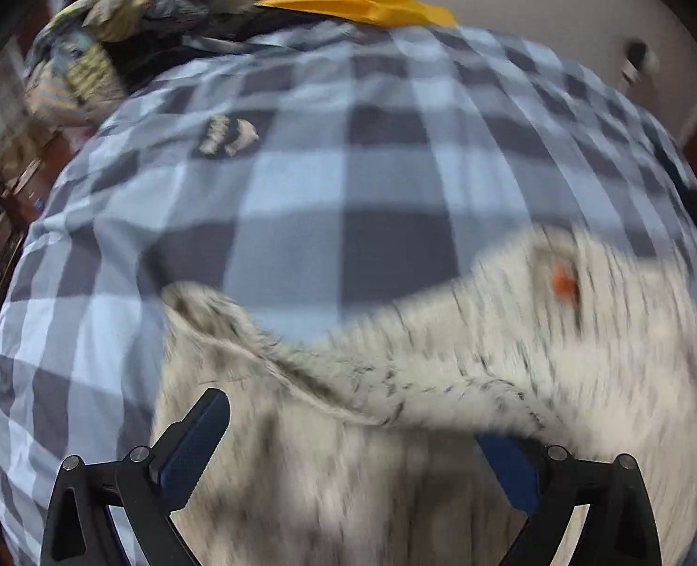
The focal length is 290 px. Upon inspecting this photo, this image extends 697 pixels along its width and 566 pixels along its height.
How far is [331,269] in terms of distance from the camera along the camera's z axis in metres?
0.18

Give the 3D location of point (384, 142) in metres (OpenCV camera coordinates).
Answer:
(0.033, -0.130, 0.243)

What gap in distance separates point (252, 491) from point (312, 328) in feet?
0.32

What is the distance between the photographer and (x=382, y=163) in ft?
0.74

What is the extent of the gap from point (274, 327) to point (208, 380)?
4.9 cm

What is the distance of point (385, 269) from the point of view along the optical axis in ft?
0.59

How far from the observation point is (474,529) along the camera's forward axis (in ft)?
0.31

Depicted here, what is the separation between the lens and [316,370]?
141mm

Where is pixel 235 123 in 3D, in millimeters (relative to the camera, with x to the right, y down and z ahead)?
(-125, -182, 271)

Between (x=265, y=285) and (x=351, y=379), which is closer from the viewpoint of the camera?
(x=351, y=379)

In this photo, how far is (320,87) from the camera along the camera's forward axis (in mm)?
305

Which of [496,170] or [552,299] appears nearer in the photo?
[552,299]

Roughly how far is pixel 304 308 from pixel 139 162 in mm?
281

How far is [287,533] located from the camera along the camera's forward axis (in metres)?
0.10

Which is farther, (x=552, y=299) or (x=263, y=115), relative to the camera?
(x=263, y=115)

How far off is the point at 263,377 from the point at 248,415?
0.072 ft

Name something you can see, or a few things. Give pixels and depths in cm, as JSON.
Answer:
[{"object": "white speckled garment", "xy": [393, 427], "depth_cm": 12.8}, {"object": "checked bedcover", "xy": [346, 169], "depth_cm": 22.2}]

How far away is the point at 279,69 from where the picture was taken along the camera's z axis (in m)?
0.34
